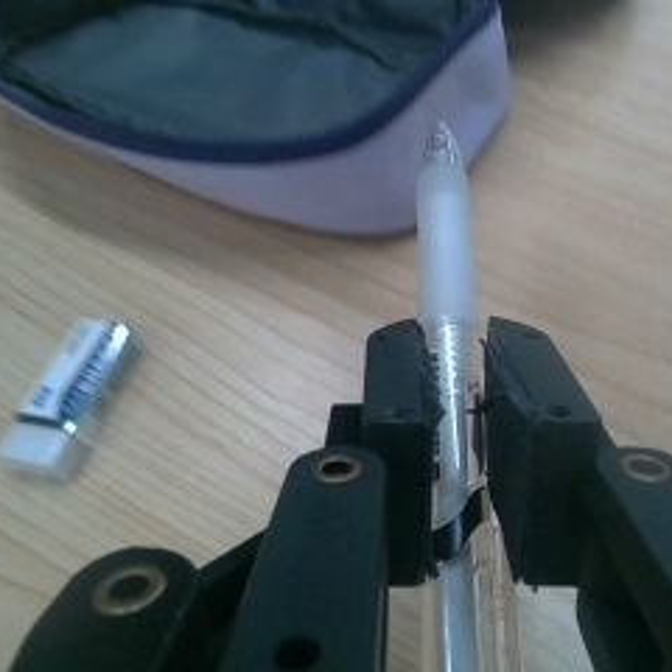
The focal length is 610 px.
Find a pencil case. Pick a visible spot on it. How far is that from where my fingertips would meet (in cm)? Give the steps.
Where the fingertips would meet: pixel (450, 370), depth ~ 11.2 cm
Pencil case: pixel (270, 102), depth ~ 23.2 cm
Forward = object depth - fingertip depth = 23.2 - 11.2 = 12.0 cm
Right of the fingertips ~ -5.9 cm
Down from the fingertips ~ -9.6 cm
Distance = sqrt(forward**2 + right**2 + down**2) = sqrt(12.0**2 + (-5.9)**2 + (-9.6)**2) = 16.5 cm
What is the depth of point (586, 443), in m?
0.07
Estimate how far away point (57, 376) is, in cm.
16.2
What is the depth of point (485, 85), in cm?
19.8
